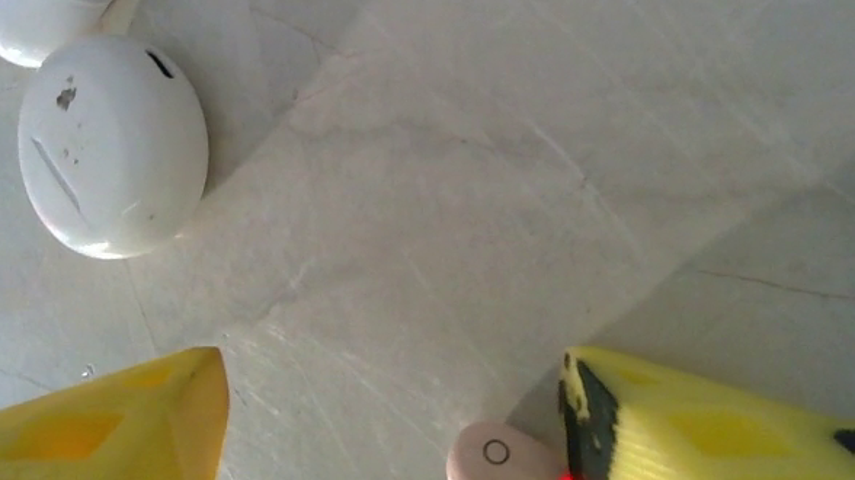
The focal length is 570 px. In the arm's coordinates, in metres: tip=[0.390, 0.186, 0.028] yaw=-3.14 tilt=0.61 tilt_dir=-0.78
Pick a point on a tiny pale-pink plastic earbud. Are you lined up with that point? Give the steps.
Tiny pale-pink plastic earbud: pixel (495, 463)
Spot straight below the gripper: (429, 346)
Error right in the image ≈ 0.016 m
Error up in the image ≈ -0.013 m
Image right, in the arm's axes = (cos(yaw), sin(yaw)) = (cos(-3.14), sin(-3.14)) = (-1.000, -0.002)
Image up, in the arm's axes = (-sin(yaw), cos(yaw)) = (0.002, -1.000)
Move = error right × image right + error up × image up = 0.016 × (-1.000, -0.002) + (-0.013) × (0.002, -1.000) = (-0.016, 0.013) m
Goal = tip + move = (0.390, 0.186) + (-0.016, 0.013) = (0.374, 0.199) m
Length of the move = √((-0.016)² + 0.013²) = 0.021 m
Lined up (within 0.02 m)? 0.021 ≥ 0.02, so no
